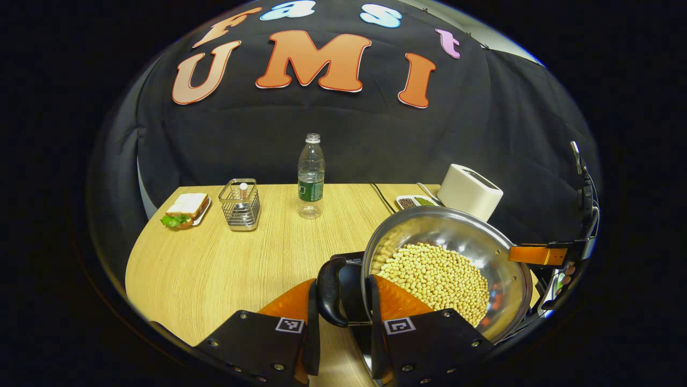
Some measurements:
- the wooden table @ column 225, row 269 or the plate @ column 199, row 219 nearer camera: the wooden table
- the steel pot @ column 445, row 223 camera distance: 9.5 inches
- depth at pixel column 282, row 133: 21.7 inches
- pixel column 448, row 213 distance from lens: 9.5 inches
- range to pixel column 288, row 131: 21.7 inches
